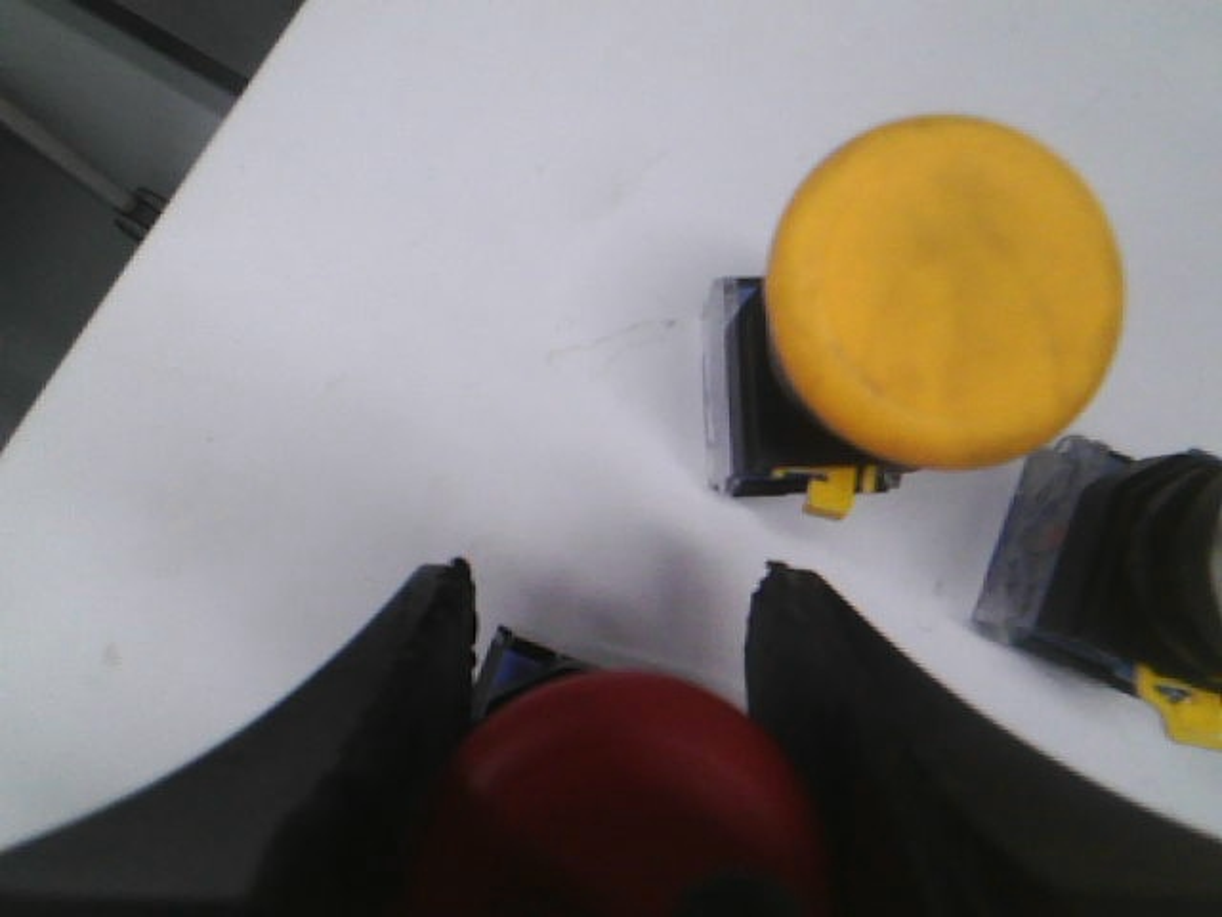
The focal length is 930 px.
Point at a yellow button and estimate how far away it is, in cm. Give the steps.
Location: (944, 295)
Edges: (766, 292), (1121, 292)
Span in pixels = 1121 - 766 = 355 px
Actual span: about 3.7 cm
Distance from the camera = focal length * actual span / span in pixels = 930 * 3.7 / 355 = 9.7 cm
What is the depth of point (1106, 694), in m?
0.168
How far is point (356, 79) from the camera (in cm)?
17.6
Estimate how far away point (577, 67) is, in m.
0.179
